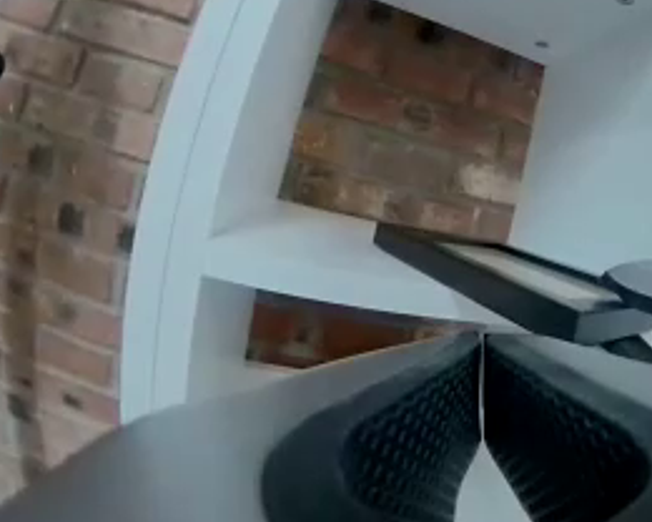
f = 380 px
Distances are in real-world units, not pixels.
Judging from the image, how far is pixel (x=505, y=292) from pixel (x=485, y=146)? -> approx. 39.6 cm
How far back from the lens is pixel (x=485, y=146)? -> approx. 47.2 cm
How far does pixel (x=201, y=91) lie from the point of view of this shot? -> approx. 16.0 cm
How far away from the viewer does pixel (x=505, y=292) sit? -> approx. 14.4 cm
